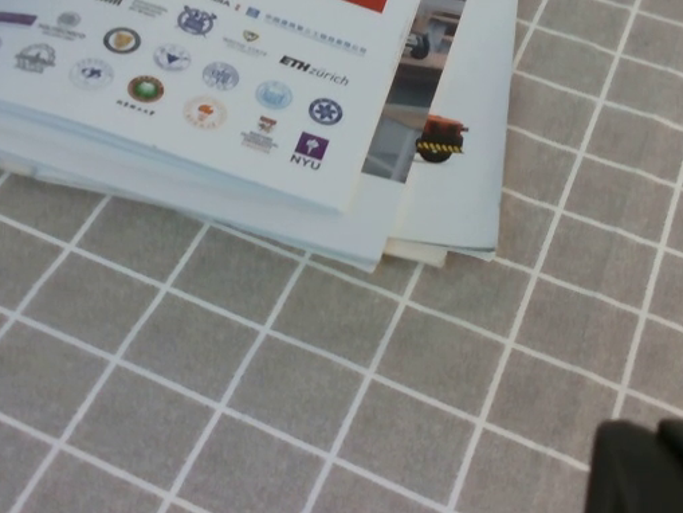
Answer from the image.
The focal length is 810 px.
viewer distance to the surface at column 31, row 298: 342 millimetres.
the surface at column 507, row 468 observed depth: 318 millimetres.
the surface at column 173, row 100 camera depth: 380 millimetres.
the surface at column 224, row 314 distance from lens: 344 millimetres.
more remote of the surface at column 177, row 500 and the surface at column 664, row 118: The surface at column 664, row 118.
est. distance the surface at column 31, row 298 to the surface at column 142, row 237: 53 millimetres.
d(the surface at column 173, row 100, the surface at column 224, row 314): 108 millimetres.
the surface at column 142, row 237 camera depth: 361 millimetres.
